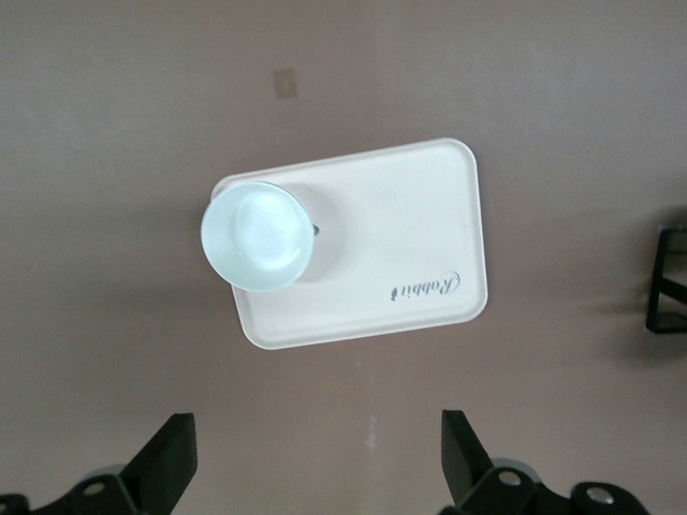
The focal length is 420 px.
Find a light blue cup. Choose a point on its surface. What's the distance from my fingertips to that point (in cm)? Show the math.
Where the fingertips would meet: pixel (320, 419), depth ≈ 16.4 cm
Light blue cup: pixel (256, 227), depth ≈ 47.8 cm
Forward = object depth - fingertip depth = 47.8 - 16.4 = 31.4 cm
Right of the fingertips ≈ -9.4 cm
Down from the fingertips ≈ -10.2 cm
Straight-line distance = sqrt(forward^2 + right^2 + down^2) = sqrt(31.4^2 + (-9.4)^2 + (-10.2)^2) = 34.3 cm
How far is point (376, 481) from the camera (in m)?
0.59
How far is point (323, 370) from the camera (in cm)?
54.5
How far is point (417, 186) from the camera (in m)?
0.48
